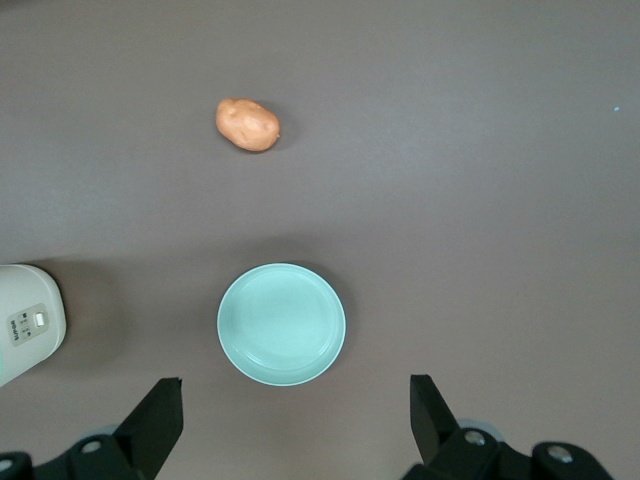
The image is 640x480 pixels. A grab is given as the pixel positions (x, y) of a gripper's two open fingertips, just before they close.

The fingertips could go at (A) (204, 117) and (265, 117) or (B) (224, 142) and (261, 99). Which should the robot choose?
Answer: B

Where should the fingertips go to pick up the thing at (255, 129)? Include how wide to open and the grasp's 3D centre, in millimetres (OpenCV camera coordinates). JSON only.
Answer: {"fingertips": [[233, 151], [263, 100]], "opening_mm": 86, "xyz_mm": [-110, -166, 557]}

